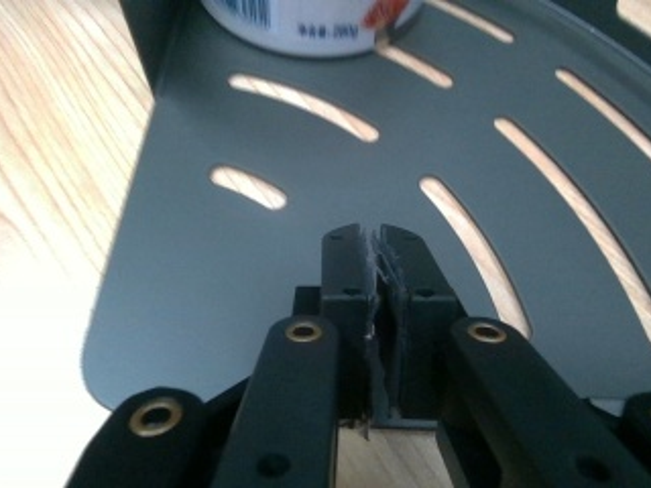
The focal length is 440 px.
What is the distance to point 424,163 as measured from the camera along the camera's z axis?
14.4 cm

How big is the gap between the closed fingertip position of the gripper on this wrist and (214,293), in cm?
3.9

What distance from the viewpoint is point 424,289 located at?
0.253 ft

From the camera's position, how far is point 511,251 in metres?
0.131

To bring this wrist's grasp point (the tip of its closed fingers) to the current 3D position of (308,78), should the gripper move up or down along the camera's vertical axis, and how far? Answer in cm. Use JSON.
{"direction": "up", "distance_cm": 6.6}

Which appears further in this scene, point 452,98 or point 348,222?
point 452,98

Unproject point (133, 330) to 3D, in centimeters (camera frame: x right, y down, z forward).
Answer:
(-4.9, 2.2, 11.3)

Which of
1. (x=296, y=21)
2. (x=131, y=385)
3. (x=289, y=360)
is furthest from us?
(x=296, y=21)

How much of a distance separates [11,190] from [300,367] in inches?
4.60

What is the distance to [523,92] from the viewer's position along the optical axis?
16.3 cm

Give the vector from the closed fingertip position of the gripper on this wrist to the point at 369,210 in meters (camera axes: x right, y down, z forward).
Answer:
(0.005, -0.017, 0.022)

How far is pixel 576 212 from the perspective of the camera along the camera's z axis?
140 mm

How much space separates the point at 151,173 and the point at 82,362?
0.058 meters

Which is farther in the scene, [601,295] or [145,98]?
[145,98]

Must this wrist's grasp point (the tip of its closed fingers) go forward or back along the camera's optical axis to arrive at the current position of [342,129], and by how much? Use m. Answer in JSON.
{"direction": "forward", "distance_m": 0.036}

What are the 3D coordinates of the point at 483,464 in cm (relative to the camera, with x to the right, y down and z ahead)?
(2.3, 3.2, 6.4)

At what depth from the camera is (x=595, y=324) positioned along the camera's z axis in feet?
0.403

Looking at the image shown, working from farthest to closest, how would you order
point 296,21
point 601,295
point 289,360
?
point 296,21, point 601,295, point 289,360

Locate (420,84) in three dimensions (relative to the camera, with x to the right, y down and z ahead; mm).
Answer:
(34, -58, 161)

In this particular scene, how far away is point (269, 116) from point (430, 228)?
0.213ft

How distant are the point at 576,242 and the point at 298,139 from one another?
93mm

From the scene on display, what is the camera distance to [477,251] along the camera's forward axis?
13.1 cm

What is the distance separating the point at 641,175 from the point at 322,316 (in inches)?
5.28

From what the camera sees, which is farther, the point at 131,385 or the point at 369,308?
the point at 131,385

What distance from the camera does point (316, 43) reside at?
0.506 ft

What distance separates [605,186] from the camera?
0.478 ft

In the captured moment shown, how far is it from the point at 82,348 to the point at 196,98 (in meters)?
0.087
